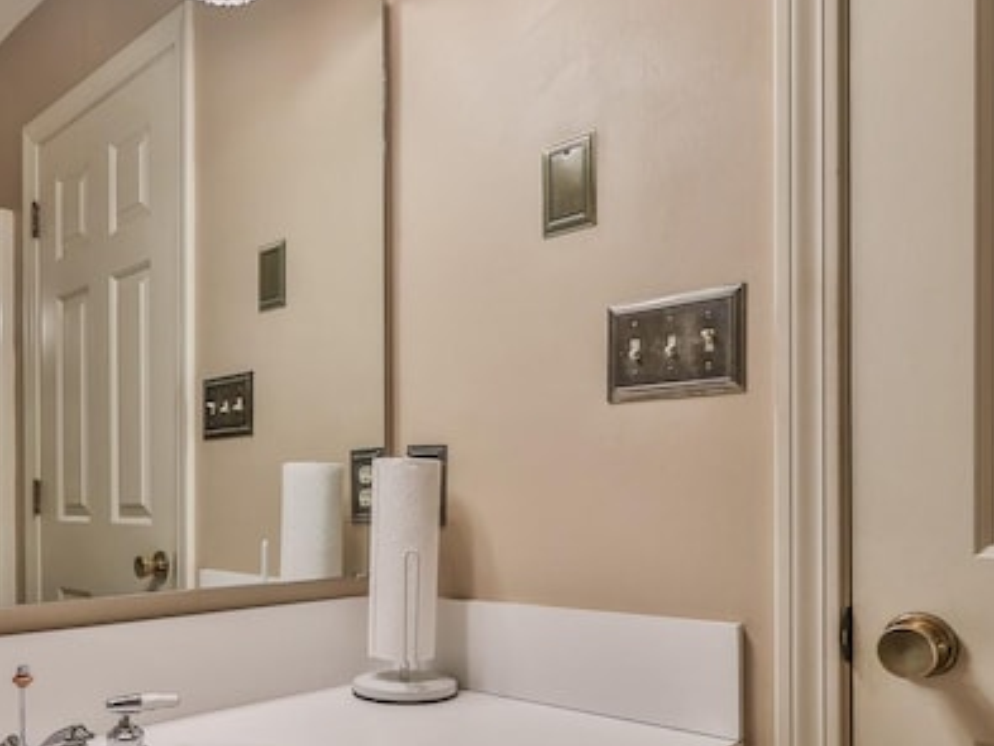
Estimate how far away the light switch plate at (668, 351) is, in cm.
104.2
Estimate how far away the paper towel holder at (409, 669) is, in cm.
118.8
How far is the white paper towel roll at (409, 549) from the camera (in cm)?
119.0
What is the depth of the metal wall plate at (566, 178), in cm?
114.5
